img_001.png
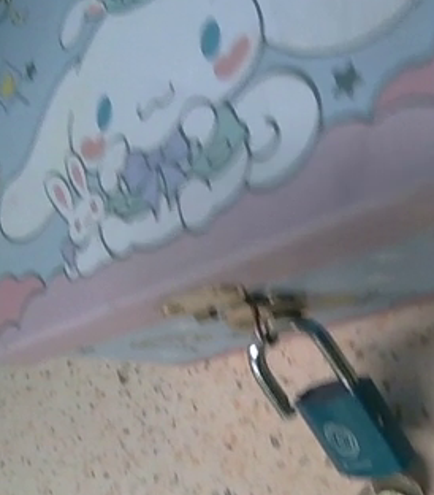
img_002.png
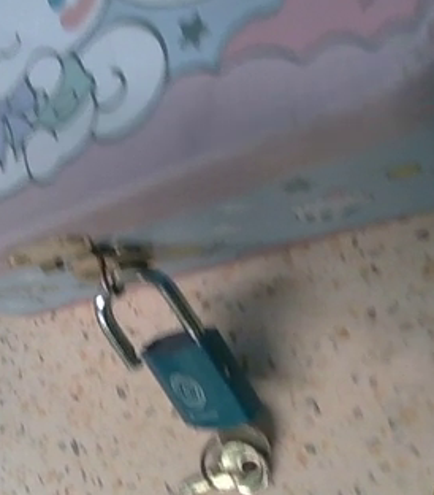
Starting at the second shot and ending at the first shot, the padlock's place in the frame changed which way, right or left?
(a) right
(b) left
(a) right
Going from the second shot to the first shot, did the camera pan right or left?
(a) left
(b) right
(a) left
